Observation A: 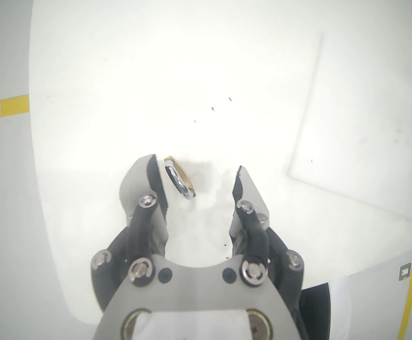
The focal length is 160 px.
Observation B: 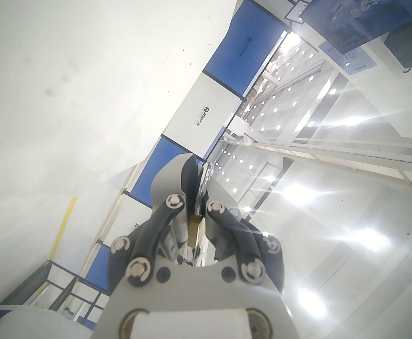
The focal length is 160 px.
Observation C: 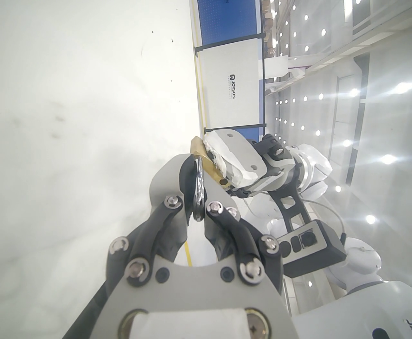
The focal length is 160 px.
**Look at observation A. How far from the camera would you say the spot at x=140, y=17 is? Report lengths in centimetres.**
Approximately 16.1cm

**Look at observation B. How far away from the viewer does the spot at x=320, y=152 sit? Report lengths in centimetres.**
Approximately 450.7cm

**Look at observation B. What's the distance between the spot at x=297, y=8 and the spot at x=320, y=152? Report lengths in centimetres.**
Approximately 389.6cm

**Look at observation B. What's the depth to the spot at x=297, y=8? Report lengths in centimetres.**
Approximately 185.9cm

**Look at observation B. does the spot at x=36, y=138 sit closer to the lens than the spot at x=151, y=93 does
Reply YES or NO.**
YES

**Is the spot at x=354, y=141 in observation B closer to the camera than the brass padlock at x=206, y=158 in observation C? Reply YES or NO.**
NO

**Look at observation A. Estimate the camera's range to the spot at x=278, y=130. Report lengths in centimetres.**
Approximately 18.0cm

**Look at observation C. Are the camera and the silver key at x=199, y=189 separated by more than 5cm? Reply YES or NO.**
YES

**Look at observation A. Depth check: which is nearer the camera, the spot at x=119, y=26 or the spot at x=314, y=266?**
The spot at x=119, y=26

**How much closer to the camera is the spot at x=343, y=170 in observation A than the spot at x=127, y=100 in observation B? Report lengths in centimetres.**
4.7cm

